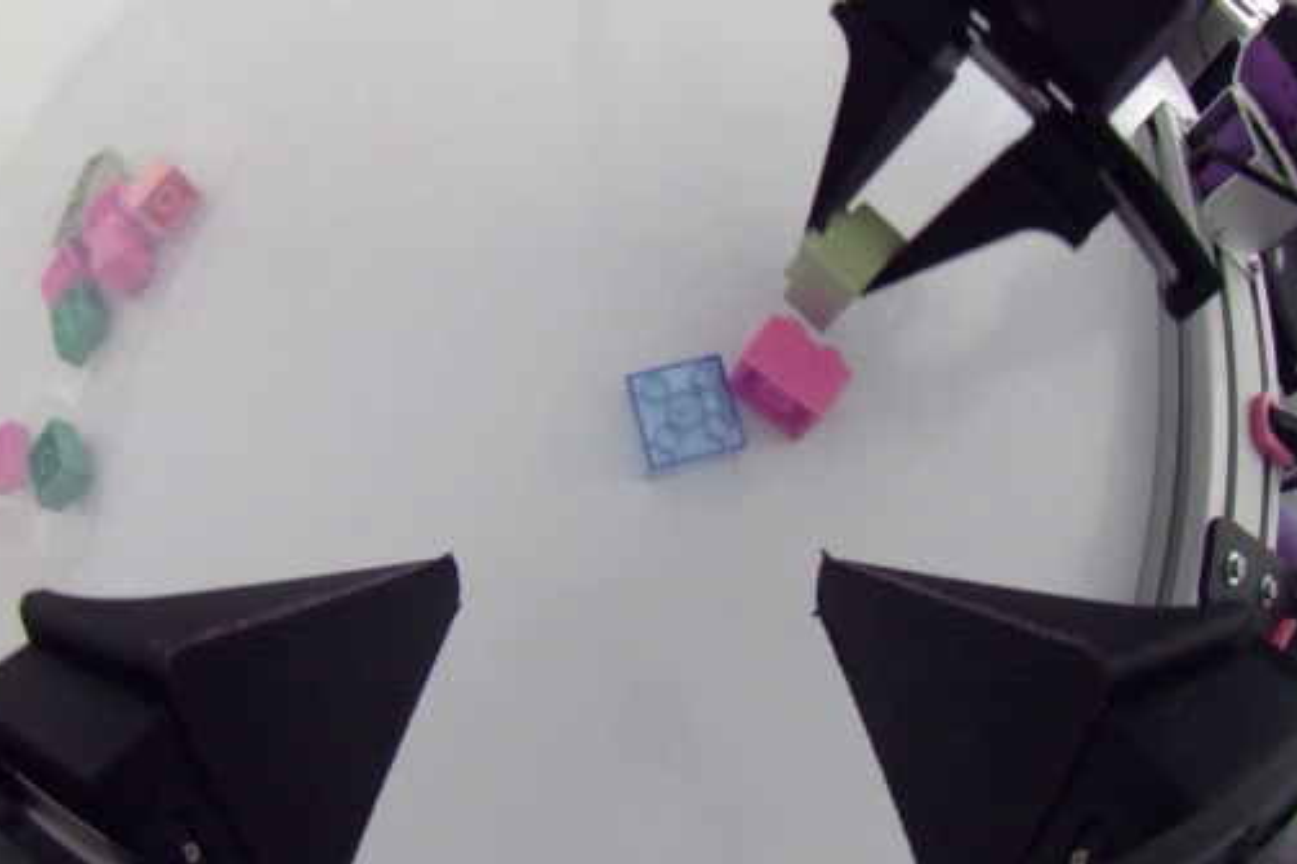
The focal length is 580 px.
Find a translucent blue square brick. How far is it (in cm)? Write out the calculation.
Location: (687, 411)
Opposite edges: (639, 425), (734, 401)
Size in the image = √((734 - 639)² + (425 - 401)²) = 98 px
Physical size ≈ 3.1 cm
Depth = focal length · physical size / size in the image = 580 · 3.1 / 98 = 18.3 cm
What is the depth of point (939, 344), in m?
0.207
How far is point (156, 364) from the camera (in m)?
0.204
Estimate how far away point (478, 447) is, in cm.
19.6
